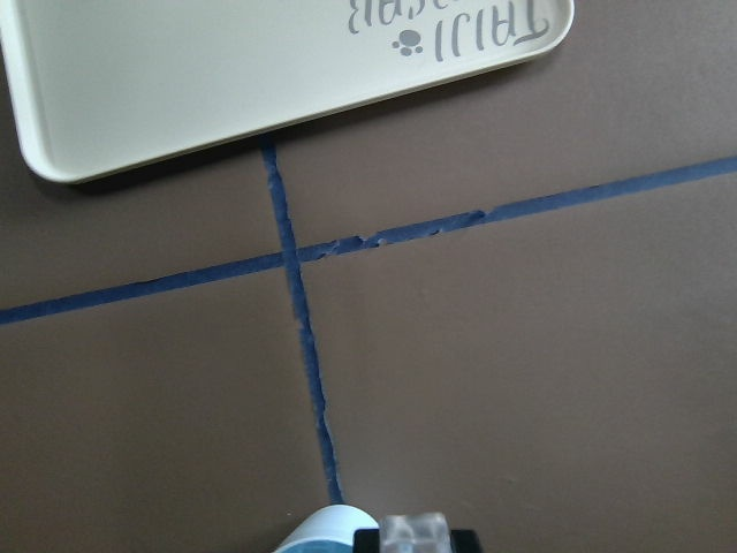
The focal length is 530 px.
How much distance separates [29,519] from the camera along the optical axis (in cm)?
34.4

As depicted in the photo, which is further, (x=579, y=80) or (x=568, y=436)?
(x=579, y=80)

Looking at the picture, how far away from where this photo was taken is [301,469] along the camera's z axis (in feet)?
1.107

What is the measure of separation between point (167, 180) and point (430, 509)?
0.905 feet

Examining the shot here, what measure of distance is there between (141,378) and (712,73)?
1.404 feet

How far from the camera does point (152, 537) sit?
1.109 ft

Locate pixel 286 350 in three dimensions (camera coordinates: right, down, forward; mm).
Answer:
(-55, 49, 346)

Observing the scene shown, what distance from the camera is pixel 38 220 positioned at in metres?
0.365

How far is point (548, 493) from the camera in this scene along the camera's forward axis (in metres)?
0.328

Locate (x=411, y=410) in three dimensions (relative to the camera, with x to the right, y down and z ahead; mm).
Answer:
(26, 86, 338)

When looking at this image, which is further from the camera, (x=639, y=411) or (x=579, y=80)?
(x=579, y=80)

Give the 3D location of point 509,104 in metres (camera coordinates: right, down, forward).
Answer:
(0.093, -0.114, 0.356)

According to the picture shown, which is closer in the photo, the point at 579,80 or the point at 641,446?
the point at 641,446

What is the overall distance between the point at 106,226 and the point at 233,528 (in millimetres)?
216

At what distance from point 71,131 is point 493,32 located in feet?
0.973

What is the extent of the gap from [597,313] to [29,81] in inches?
16.41

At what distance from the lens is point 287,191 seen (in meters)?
0.358

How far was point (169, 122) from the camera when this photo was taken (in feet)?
1.192

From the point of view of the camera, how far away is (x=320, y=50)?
1.196 ft

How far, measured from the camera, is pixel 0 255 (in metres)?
0.364

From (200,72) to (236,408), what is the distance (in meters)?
0.229
